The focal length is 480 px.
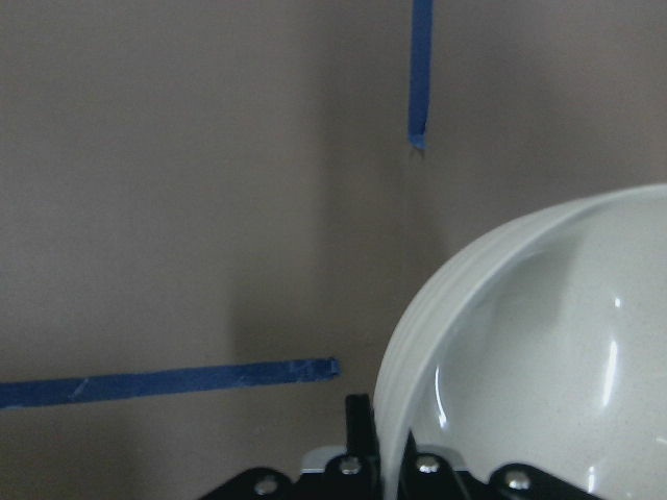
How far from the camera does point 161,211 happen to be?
187mm

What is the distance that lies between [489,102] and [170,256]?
15.8 cm

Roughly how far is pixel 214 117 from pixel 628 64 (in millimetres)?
211

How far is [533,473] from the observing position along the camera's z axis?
0.106m

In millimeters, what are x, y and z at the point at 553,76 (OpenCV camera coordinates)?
(106, -85, 234)

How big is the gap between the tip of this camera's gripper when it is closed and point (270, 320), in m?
0.066

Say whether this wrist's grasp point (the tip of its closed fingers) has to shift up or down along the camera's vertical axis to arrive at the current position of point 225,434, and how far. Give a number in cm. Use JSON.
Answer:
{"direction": "down", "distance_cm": 1.9}

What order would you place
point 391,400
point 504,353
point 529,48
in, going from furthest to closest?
point 529,48 → point 504,353 → point 391,400

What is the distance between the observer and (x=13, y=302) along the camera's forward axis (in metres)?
0.175

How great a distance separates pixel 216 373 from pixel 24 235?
0.088 metres

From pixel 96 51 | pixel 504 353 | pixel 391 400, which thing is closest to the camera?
pixel 391 400

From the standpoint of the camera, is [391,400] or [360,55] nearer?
[391,400]

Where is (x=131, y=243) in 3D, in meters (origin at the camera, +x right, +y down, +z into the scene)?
(-0.078, -0.003, 0.185)

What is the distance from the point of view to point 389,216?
0.215 meters

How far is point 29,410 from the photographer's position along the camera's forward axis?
0.180 m

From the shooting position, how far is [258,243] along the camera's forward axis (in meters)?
0.199

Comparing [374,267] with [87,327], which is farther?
[374,267]

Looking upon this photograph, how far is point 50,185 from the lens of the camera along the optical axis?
0.576 feet

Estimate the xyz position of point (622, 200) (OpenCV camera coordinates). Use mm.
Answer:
(88, -16, 148)

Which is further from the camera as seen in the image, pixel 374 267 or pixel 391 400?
pixel 374 267

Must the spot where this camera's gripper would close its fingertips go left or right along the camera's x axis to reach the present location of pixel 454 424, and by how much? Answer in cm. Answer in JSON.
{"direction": "right", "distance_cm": 3.6}

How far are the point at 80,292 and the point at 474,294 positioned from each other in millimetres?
142

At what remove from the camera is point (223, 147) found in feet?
0.630

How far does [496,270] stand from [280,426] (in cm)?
11.8

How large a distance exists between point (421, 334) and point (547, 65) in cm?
16.6

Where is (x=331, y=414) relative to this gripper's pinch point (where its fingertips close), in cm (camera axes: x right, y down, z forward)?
(-1.4, 1.5, 5.5)

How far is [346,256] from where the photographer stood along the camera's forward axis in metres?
0.211
